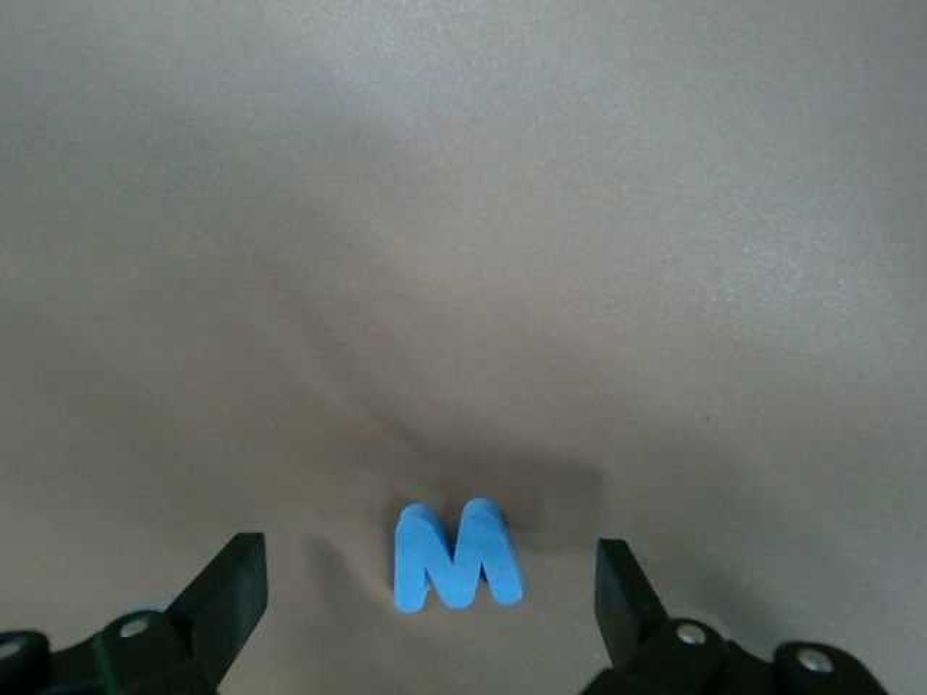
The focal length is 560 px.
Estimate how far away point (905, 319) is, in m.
0.148
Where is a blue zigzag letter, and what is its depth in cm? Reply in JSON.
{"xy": [426, 556], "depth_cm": 16.3}
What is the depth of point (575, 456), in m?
0.162
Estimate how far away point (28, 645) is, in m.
0.098
